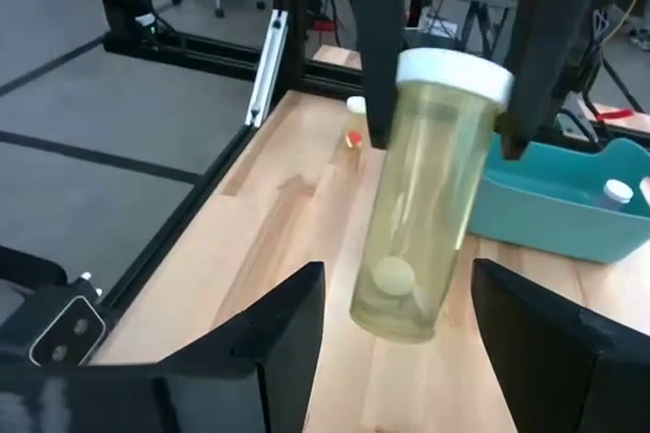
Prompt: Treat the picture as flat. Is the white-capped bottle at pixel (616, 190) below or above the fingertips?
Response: Above.

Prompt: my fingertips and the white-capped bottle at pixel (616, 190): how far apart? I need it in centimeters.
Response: About 36.6 cm.

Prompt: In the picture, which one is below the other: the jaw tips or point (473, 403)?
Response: Point (473, 403).

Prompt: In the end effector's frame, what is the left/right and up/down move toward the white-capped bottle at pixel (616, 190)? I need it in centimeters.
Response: Right: 23.3 cm and down: 5.9 cm.

